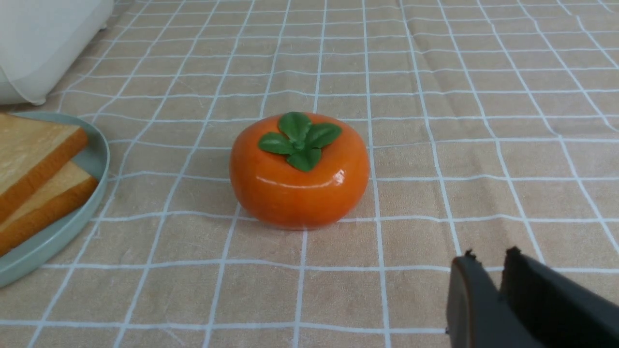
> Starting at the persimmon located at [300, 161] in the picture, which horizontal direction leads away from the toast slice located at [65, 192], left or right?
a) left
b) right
b) right
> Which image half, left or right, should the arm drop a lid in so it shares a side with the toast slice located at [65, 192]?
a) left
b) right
a) left
